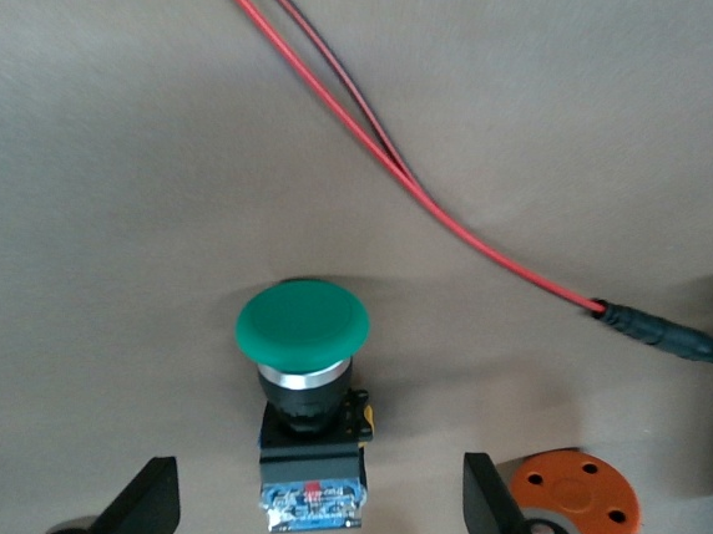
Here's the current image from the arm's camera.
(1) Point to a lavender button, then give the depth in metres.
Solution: There isn't a lavender button in this view.
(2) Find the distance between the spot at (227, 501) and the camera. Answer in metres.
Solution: About 0.201 m.
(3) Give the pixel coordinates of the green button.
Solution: (302, 390)
